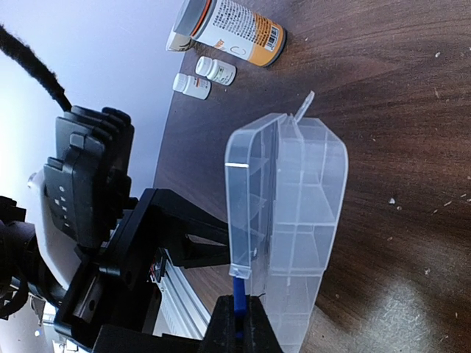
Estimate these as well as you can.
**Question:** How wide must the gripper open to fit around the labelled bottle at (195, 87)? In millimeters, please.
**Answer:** 31

